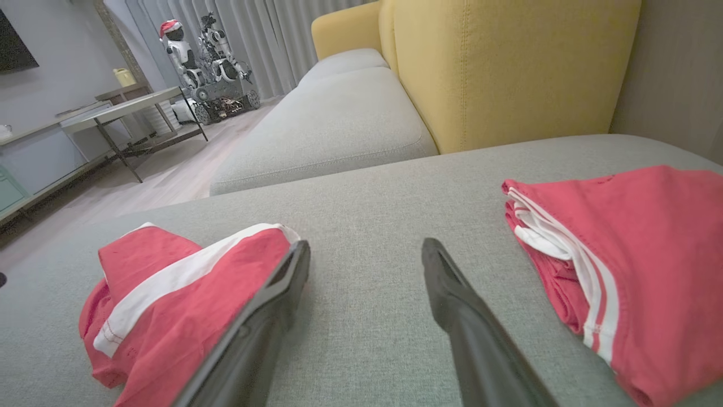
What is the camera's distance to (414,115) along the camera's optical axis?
29.03 inches

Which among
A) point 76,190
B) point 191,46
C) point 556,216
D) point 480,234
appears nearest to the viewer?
point 556,216

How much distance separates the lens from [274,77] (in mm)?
3480

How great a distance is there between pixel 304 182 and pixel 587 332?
1.302 feet

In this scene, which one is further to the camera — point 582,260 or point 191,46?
point 191,46

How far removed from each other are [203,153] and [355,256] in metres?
2.29

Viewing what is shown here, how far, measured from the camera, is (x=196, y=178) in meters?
1.71

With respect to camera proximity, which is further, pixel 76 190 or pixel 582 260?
pixel 76 190

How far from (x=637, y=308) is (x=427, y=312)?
0.422ft

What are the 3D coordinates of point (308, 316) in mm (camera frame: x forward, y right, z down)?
(229, -43, 75)

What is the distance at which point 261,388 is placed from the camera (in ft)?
0.21

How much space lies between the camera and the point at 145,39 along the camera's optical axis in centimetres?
320.4

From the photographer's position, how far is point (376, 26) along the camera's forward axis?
2398mm

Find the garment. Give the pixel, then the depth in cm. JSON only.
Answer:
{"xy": [186, 293], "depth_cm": 21.2}

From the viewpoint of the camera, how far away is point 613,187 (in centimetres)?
23.7

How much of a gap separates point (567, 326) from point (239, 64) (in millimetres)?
3722

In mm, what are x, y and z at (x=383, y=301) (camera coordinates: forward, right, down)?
(226, 18, 62)

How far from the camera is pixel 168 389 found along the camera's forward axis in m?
0.17
